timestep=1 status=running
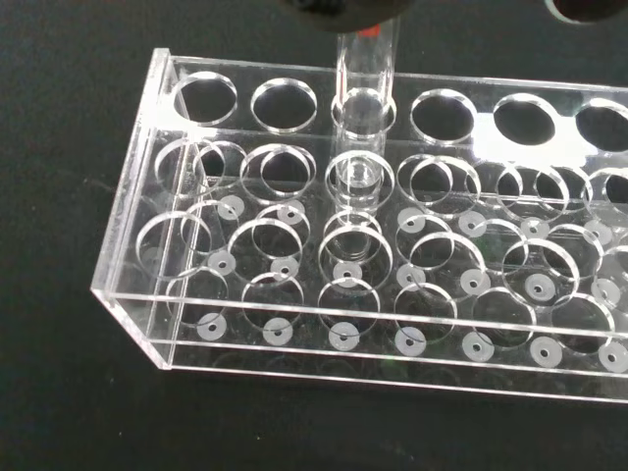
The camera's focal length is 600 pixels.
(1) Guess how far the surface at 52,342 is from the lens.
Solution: 21.7 centimetres
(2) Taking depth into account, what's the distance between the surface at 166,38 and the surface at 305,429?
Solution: 19.1 centimetres
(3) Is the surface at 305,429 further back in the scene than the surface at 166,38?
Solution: no
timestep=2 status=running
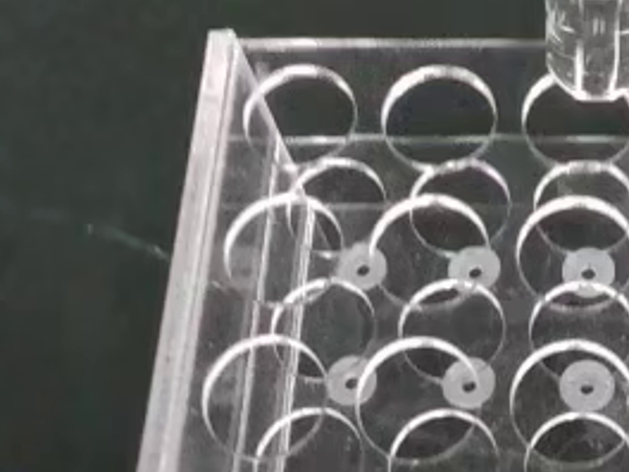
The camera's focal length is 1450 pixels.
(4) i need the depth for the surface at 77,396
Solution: 31.5 centimetres
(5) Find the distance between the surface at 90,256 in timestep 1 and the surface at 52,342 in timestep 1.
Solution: 3.5 centimetres
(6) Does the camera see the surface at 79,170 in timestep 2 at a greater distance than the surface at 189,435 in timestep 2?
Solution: yes
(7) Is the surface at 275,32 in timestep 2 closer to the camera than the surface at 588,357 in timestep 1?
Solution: no
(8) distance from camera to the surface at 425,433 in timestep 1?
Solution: 20.5 centimetres
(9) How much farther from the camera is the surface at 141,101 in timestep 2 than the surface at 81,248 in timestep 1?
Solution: 10.7 centimetres
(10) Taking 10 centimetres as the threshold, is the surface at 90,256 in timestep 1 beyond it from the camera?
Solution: yes
